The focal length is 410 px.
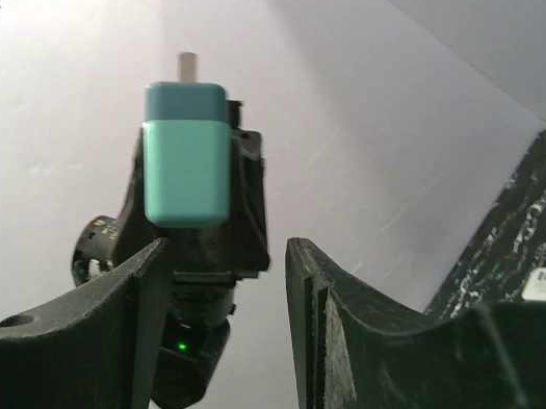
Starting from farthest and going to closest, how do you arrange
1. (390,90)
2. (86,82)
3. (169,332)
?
(390,90) > (86,82) > (169,332)

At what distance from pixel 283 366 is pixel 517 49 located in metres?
0.700

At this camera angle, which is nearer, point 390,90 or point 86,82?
point 86,82

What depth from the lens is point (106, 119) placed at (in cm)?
72.1

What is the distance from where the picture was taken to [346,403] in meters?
0.069

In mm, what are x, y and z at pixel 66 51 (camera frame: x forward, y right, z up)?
(713, -375, 277)

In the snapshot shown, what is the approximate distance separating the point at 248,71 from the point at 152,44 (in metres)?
0.183

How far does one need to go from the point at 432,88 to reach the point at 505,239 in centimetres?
31.6

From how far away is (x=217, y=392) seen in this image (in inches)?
29.14

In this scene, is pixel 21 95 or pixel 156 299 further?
pixel 21 95

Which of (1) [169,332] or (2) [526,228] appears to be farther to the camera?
(2) [526,228]

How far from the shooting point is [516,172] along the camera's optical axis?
0.790 m

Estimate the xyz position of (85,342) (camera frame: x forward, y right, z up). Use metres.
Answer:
(0.066, -0.031, -0.023)

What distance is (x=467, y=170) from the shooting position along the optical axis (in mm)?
813

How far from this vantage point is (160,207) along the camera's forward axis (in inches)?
5.13

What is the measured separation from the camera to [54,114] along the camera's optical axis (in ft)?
2.325

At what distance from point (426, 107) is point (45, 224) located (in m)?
0.745

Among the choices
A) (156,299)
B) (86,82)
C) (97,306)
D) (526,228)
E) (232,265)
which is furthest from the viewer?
(86,82)

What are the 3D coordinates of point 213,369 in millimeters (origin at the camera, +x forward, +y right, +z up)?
(328, -48, -133)

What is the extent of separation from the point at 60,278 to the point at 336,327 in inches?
29.52

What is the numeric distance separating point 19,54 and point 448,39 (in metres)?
0.805

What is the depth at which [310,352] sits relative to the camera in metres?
0.100

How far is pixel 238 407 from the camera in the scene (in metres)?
0.745
